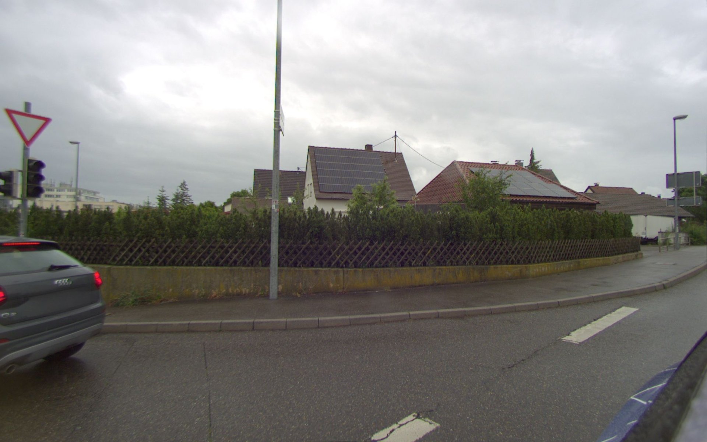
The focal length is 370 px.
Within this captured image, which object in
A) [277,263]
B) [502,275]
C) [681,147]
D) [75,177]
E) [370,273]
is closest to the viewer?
[277,263]

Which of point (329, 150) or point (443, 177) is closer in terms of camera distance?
point (443, 177)

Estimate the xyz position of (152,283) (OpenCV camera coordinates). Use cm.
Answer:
(-415, 136, 775)

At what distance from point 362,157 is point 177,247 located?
27074 mm

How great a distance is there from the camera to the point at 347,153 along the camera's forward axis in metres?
34.1

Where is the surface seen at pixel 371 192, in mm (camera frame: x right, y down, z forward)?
(884, -895, 14112)

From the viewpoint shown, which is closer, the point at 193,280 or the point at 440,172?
the point at 193,280

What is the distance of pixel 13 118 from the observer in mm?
7787

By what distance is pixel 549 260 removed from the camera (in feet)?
32.1

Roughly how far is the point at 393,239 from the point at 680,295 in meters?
6.02

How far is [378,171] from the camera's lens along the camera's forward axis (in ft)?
110

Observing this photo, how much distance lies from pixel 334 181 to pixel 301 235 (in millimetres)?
23371

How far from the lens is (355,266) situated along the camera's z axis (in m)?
7.99

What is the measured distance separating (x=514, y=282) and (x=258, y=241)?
20.2 ft

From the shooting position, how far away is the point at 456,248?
9.00 m

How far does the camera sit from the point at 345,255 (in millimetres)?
7887

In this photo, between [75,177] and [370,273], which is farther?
[75,177]

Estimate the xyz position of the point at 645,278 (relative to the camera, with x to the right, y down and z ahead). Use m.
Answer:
(7.25, 1.45, 8.92)

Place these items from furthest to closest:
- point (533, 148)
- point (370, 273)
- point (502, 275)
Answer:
point (533, 148)
point (502, 275)
point (370, 273)

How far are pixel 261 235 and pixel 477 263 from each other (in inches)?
215

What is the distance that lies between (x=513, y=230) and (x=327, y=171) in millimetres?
23624

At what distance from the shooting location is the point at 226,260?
26.7ft

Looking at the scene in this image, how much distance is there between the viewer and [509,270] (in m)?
9.07
